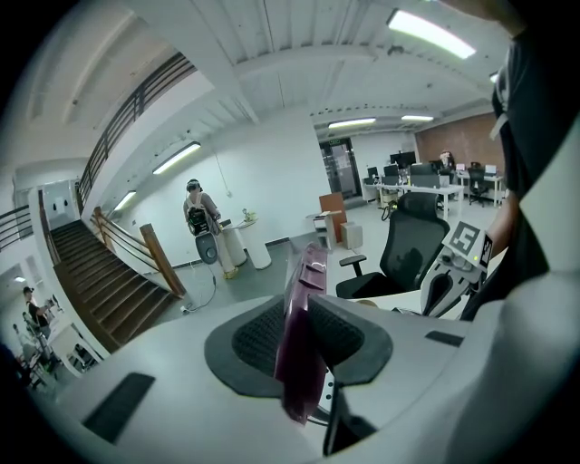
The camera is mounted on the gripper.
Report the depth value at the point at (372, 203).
Relative to the camera, the point at (372, 203) sits at a depth of 471.7 centimeters.
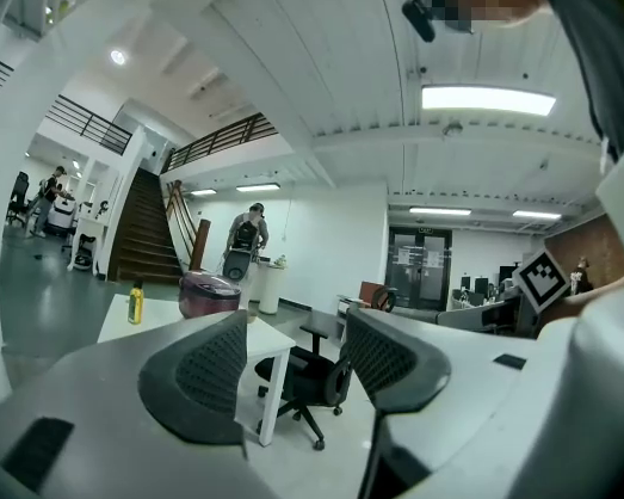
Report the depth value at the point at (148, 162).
Relative to the camera, the point at (148, 162) sits at a depth of 519.9 centimeters.
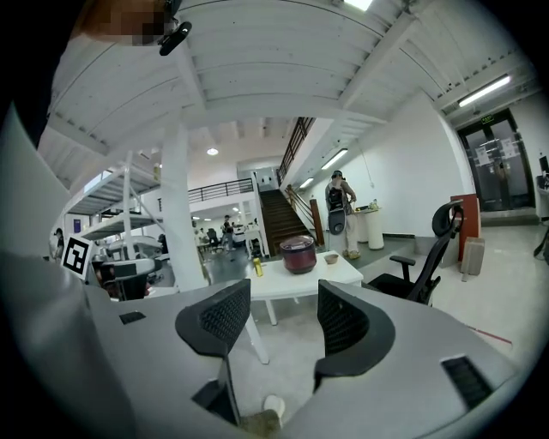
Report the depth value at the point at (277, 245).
Relative to the camera, the point at (277, 245) sits at a depth of 358.4 centimeters.
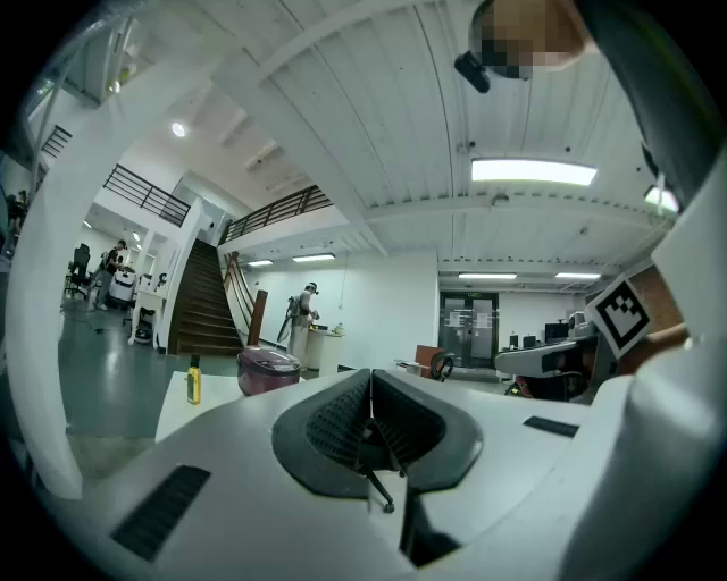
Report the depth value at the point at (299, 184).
Relative to the camera, the point at (299, 184) sits at a depth of 571.1 centimeters.
